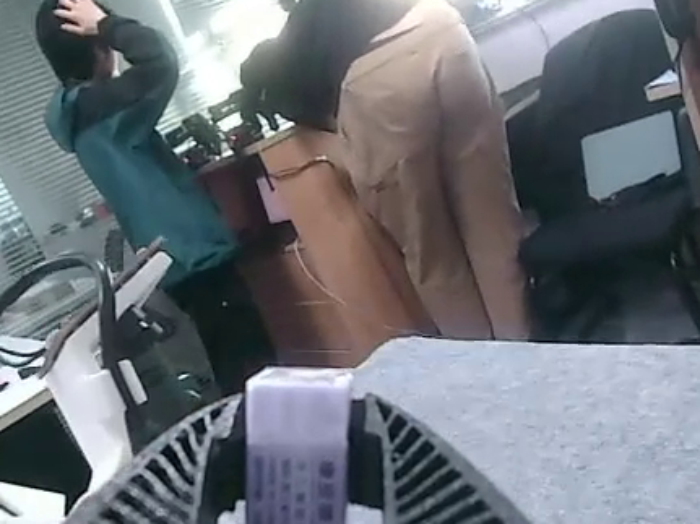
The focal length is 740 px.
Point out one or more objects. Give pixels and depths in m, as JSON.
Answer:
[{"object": "eraser", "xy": [296, 518], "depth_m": 0.120}]

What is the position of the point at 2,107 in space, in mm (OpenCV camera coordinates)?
(-1187, -526, 2527)

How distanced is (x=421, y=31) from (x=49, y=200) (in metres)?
1.673

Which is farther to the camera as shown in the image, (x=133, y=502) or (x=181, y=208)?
(x=181, y=208)

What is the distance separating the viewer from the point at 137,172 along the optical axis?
69.25 inches

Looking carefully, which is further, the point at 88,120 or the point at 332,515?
the point at 88,120

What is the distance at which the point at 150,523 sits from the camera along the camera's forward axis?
9.5 cm

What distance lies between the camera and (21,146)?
254.8cm

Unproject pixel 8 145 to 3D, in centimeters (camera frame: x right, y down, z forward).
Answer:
(-116.6, -39.9, 252.5)

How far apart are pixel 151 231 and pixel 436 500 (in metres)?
1.757

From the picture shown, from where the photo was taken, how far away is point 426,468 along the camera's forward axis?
0.347 feet

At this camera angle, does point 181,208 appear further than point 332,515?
Yes

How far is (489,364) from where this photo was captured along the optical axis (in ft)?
2.053

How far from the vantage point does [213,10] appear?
2.979 metres

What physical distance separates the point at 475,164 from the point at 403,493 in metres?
1.433

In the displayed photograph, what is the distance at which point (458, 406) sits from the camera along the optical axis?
58.4 cm

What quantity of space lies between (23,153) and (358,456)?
8.884 ft

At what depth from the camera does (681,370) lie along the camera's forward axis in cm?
50.3
